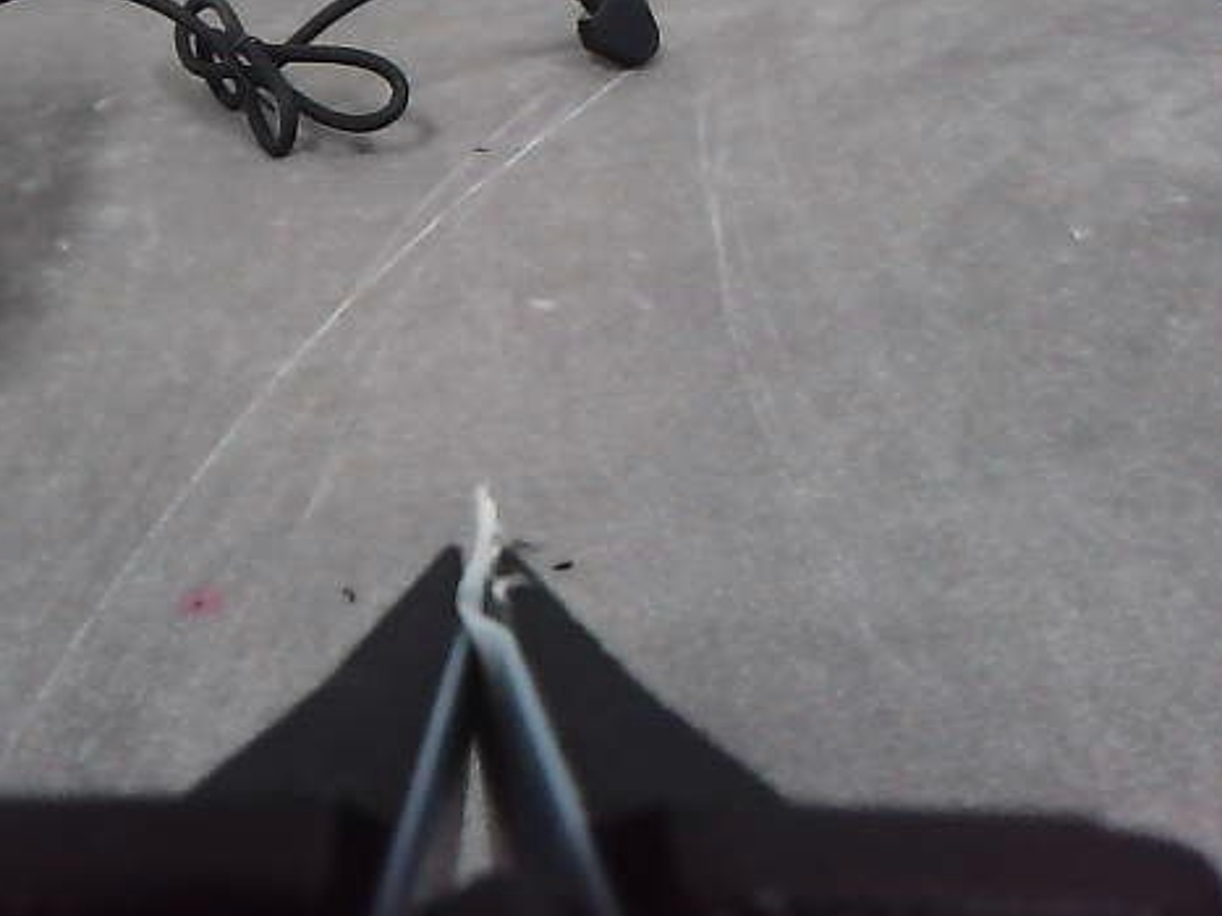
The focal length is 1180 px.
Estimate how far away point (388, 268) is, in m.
0.41
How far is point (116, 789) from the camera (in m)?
0.24
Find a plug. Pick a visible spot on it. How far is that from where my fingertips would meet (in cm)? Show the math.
Where the fingertips would meet: at (480, 574), depth ≈ 13.4 cm
Plug: at (621, 30), depth ≈ 52.9 cm
Forward = object depth − fingertip depth = 52.9 − 13.4 = 39.5 cm
Right of the fingertips ≈ 6.3 cm
Down from the fingertips ≈ -16.8 cm
Total distance = √(forward² + right² + down²) = √(39.5² + 6.3² + (-16.8)²) = 43.4 cm
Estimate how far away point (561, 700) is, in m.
0.09
